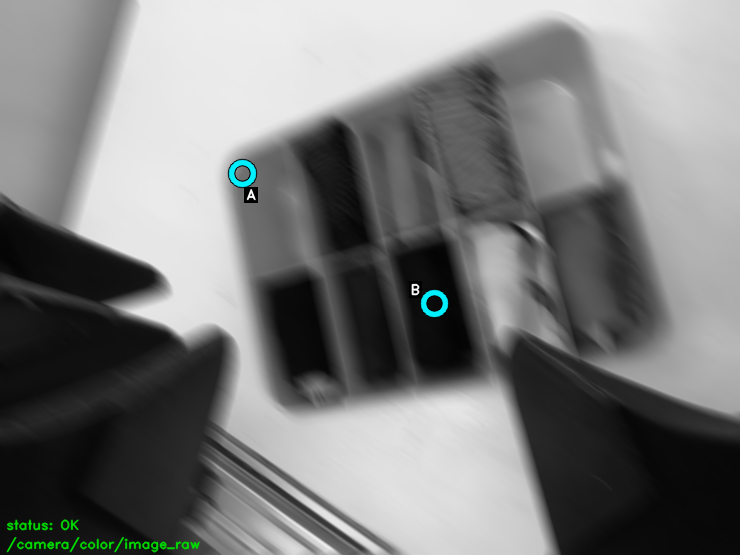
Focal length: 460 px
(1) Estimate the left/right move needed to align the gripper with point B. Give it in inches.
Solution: Right 2.2 inches
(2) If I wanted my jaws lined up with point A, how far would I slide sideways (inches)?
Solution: Left 4.4 inches
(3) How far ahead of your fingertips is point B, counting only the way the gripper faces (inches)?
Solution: 5.2 inches
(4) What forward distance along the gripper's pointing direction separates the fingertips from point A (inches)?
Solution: 10.2 inches
